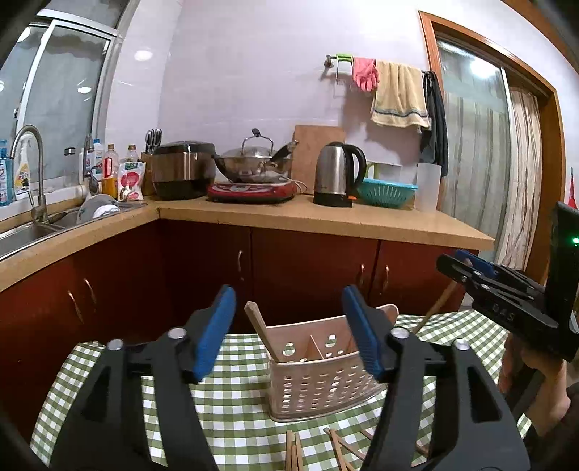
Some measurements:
Compare the spot at column 320, row 47 with the spot at column 350, row 191: which one is closer to the camera?

The spot at column 350, row 191.

Let me know the depth of the spot at column 279, row 186.

78.9 centimetres.

How far would I have to move to get from the spot at column 320, row 47 to the spot at column 350, row 191 in a straight line?

89.5 centimetres.

I'm wondering how far the spot at column 317, row 58 is from the spot at column 275, row 218.

99.0 centimetres.

Straight-line distance, the spot at column 279, row 186 to the spot at column 304, row 178?

32.2 centimetres.

What's the depth of the spot at column 225, row 403 in this frame?

25.4 centimetres.

How far off is the spot at column 317, row 58 from whoever took this picture?

93.5 centimetres.

